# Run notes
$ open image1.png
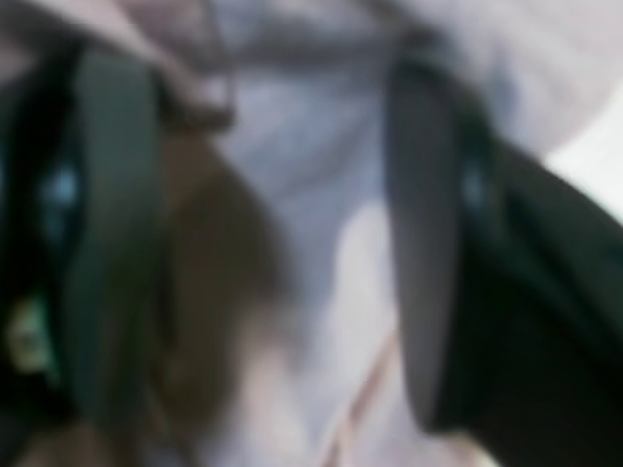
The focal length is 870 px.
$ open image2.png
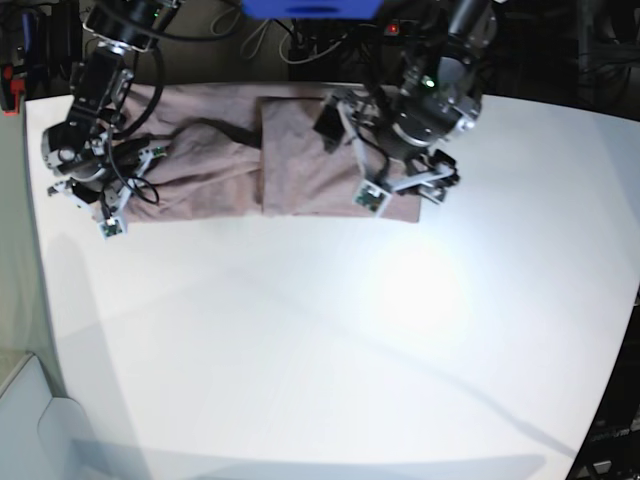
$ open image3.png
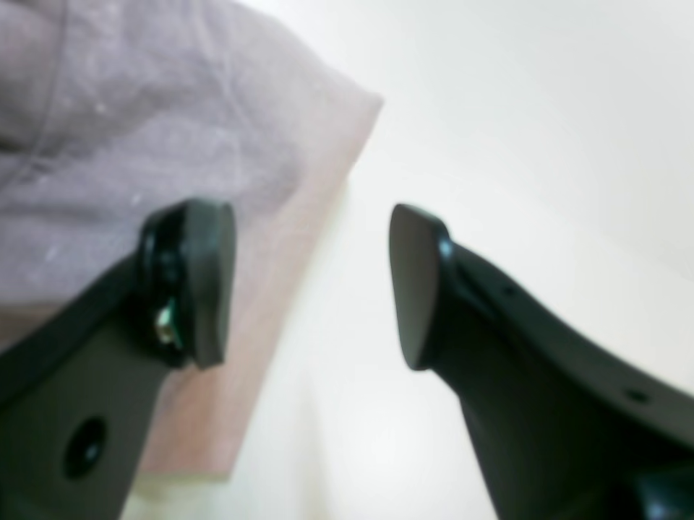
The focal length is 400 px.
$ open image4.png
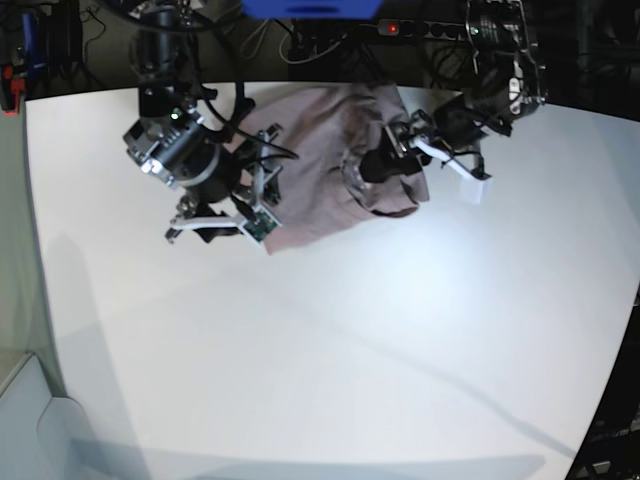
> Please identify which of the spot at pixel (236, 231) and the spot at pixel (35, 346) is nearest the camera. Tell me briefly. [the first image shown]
The closer one is the spot at pixel (35, 346).
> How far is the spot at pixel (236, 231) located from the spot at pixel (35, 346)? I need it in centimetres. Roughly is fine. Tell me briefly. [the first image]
The distance is about 3 cm.
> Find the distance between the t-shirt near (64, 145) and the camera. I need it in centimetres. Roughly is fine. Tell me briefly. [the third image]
Its depth is about 15 cm.
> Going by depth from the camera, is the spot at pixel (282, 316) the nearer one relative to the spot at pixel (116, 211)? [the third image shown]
nope
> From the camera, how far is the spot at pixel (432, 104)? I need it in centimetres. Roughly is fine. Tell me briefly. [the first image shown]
Roughly 10 cm from the viewpoint.
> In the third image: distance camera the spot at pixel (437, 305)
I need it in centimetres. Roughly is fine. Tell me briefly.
About 8 cm from the camera.
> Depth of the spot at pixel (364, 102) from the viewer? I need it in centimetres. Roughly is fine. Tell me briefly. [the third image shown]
Its depth is about 19 cm.
